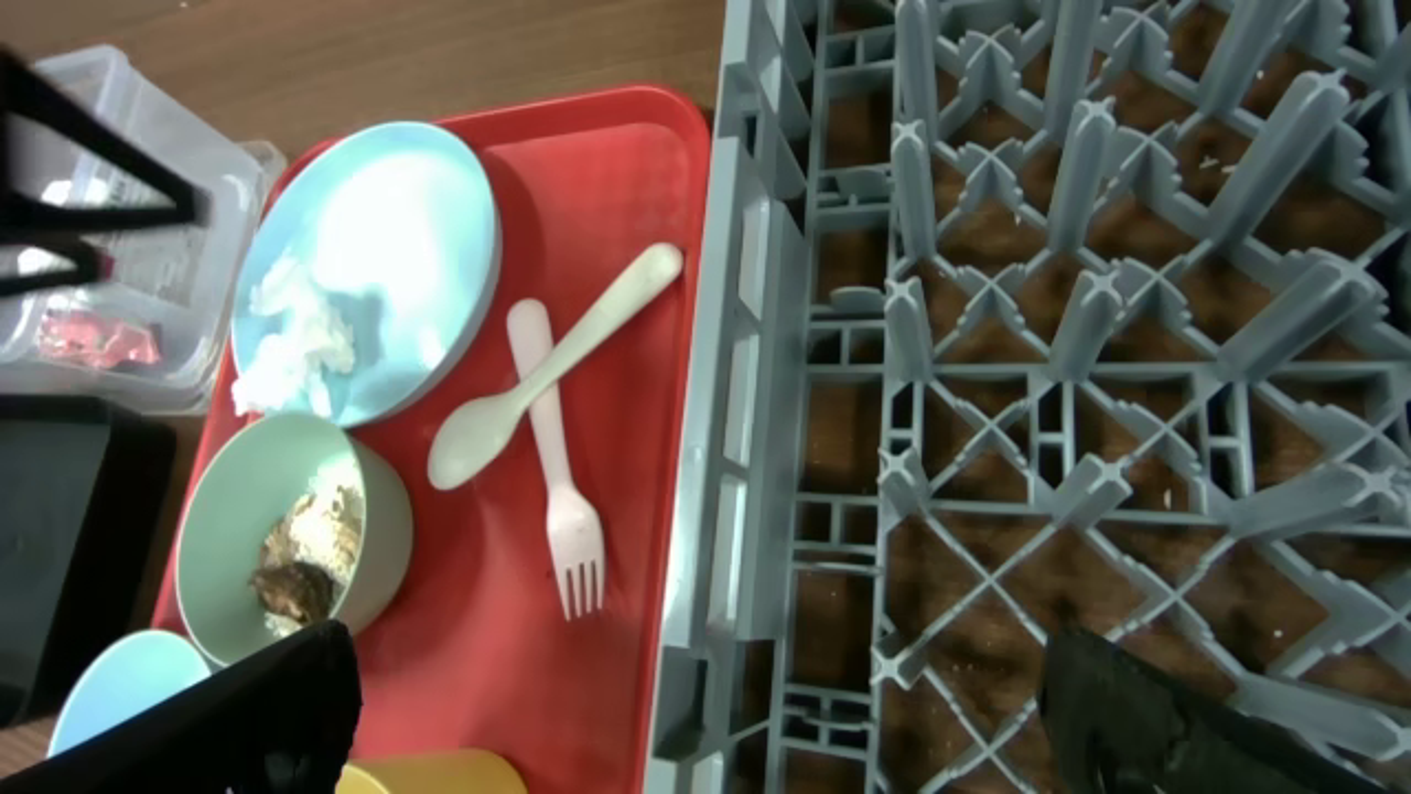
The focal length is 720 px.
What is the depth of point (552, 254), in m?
0.371
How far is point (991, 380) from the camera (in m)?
0.270
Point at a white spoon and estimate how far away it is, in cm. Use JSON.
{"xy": [477, 428], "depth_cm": 32.6}
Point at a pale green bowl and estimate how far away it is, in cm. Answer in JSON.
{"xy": [261, 470], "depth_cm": 36.1}
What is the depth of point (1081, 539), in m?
0.249
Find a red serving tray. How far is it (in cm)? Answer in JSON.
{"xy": [492, 676], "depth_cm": 31.9}
